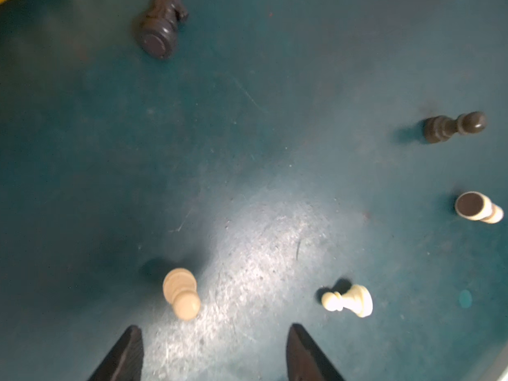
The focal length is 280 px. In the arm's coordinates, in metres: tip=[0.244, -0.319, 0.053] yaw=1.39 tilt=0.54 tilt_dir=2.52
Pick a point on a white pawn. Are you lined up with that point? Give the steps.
White pawn: at (357, 301)
Going straight down, the gripper lands at: (192, 302)
Offset right in the image ≈ 0.088 m
Offset up in the image ≈ -0.004 m
Image right, in the arm's axes = (cos(yaw), sin(yaw)) = (cos(1.39), sin(1.39)) = (0.180, 0.984)
Image up, in the arm's axes = (-sin(yaw), cos(yaw)) = (-0.984, 0.180)
Move = offset right · image right + offset up · image up = 0.088 · (0.180, 0.984) + (-0.004) · (-0.984, 0.180) = (0.020, 0.086) m
Target = tip + move = (0.244, -0.319) + (0.020, 0.086) = (0.264, -0.233) m
Distance to move = √(0.020² + 0.086²) = 0.088 m
Lined up (within 0.02 m)? 0.088 ≥ 0.02, so no
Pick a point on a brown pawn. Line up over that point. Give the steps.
Brown pawn: at (441, 127)
Going straight down, the gripper lands at: (192, 302)
Offset right in the image ≈ 0.145 m
Offset up in the image ≈ 0.086 m
Image right, in the arm's axes = (cos(yaw), sin(yaw)) = (cos(1.39), sin(1.39)) = (0.180, 0.984)
Image up, in the arm's axes = (-sin(yaw), cos(yaw)) = (-0.984, 0.180)
Move = offset right · image right + offset up · image up = 0.145 · (0.180, 0.984) + 0.086 · (-0.984, 0.180) = (-0.059, 0.158) m
Target = tip + move = (0.244, -0.319) + (-0.059, 0.158) = (0.185, -0.161) m
Distance to move = √((-0.059)² + 0.158²) = 0.169 m
Lined up already (within 0.02 m)? 0.169 ≥ 0.02, so no
